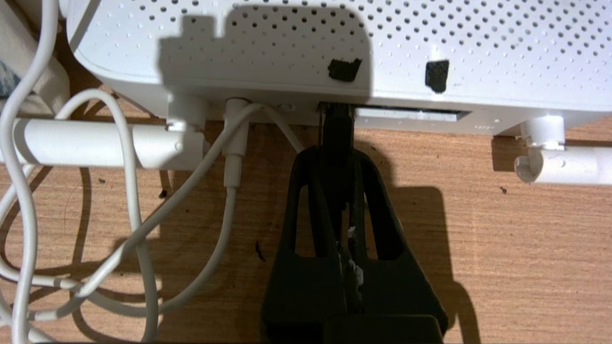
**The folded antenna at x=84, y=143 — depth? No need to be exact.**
The folded antenna at x=84, y=143 lies at roughly 10 cm from the camera.

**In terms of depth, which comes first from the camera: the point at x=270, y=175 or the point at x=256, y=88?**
From the camera's viewpoint, the closer of the point at x=270, y=175 and the point at x=256, y=88 is the point at x=256, y=88.

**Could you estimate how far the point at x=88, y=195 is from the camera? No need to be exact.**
The depth of the point at x=88, y=195 is 12 cm.

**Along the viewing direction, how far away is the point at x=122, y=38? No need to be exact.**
The range from the camera to the point at x=122, y=38 is 9 cm.

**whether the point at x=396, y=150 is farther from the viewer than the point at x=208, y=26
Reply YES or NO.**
YES.

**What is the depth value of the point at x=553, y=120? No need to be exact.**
The scene depth at the point at x=553, y=120 is 11 cm.

